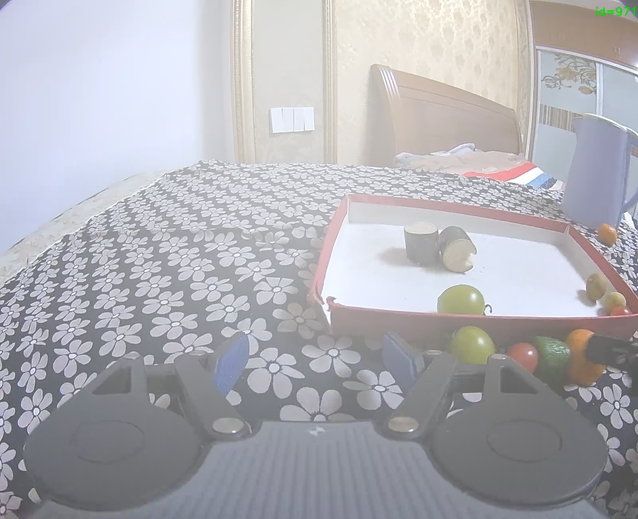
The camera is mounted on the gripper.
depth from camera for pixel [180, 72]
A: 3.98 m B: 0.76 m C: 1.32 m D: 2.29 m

B

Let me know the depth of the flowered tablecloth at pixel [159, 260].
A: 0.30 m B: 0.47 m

A

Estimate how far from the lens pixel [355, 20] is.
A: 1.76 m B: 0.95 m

B

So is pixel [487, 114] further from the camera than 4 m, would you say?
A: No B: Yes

A

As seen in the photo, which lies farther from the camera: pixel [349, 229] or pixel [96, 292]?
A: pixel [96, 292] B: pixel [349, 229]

B

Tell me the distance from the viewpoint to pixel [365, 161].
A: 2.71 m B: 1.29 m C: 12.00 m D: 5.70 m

B

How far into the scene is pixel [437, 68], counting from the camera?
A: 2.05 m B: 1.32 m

B

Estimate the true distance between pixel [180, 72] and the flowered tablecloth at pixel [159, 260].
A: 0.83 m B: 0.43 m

A

